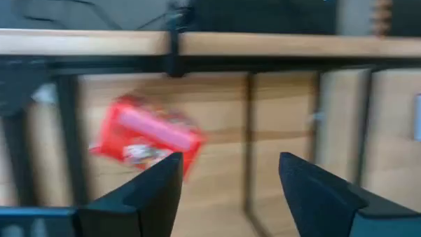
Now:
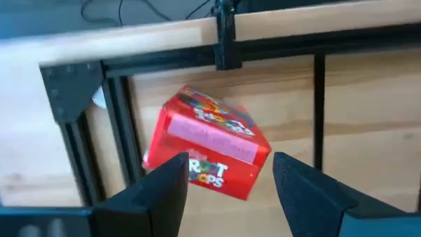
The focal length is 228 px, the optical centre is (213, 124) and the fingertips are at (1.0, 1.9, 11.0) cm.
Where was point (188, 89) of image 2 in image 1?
[135, 92]
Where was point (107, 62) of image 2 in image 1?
[54, 60]
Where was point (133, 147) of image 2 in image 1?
[76, 140]
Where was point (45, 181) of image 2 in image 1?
out of view
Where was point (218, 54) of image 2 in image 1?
[167, 63]
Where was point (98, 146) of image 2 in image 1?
[36, 139]
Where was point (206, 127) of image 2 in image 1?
[153, 121]
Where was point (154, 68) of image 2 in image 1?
[102, 71]
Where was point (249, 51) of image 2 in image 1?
[194, 64]
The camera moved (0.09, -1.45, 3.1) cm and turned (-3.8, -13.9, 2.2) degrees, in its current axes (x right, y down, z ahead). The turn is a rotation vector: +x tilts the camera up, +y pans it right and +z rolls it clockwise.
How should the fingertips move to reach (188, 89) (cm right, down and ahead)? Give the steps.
Match in image 1: (135, 92)
Lens distortion: small
With the camera's turn undone = (135, 92) rotated by (3.8, 13.9, -2.2) degrees = (191, 80)
Disparity in y = 80 − 89 = -9 px, too small to triangulate
Estimated depth ≈ 23.0 cm
Right of the camera = (x − centre x) × depth ÷ focal length = (188 − 213) × 23.0 ÷ 228 = -2.5 cm
Down from the camera = (y − centre y) × depth ÷ focal length = (89 − 124) × 23.0 ÷ 228 = -3.5 cm
Offset = (right, down, depth) − fingertips = (-2.5, -3.5, 23.0) − (1.0, 1.9, 11.0) = (-3.5, -5.4, 12.0) cm
Would closing now pinch that exact spot? no
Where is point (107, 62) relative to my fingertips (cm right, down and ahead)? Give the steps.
Match in image 1: (54, 60)
Lens distortion: small, but there's too little parallax to triangulate reliably
Estimated depth ≈ 21.9 cm
Right of the camera = (x − centre x) × depth ÷ focal length = (107 − 213) × 21.9 ÷ 228 = -10.2 cm
Down from the camera = (y − centre y) × depth ÷ focal length = (62 − 124) × 21.9 ÷ 228 = -6.0 cm
Offset = (right, down, depth) − fingertips = (-10.2, -6.0, 21.9) − (1.0, 1.9, 11.0) = (-11.2, -7.9, 10.9) cm
Would closing now pinch that exact spot? no
